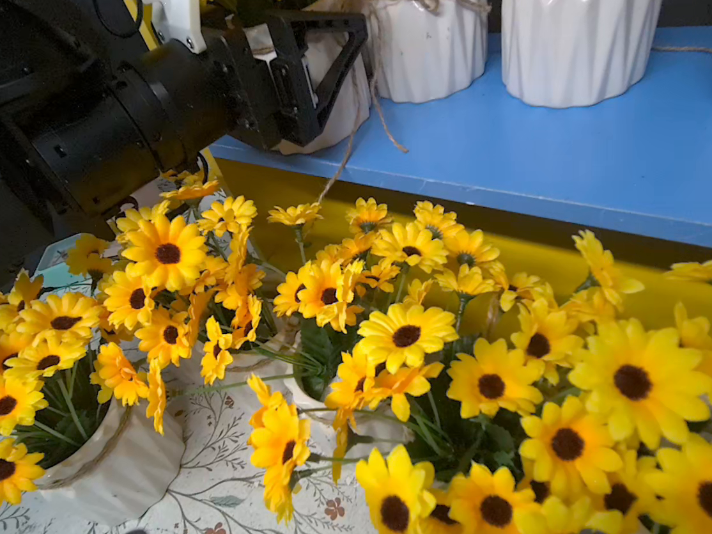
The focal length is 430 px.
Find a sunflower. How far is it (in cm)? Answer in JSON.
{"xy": [637, 373], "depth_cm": 14.3}
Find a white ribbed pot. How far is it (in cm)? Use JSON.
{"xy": [577, 27], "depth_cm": 24.7}
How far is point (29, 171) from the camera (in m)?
0.205
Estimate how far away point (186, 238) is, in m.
0.224
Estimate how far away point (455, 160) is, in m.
0.272
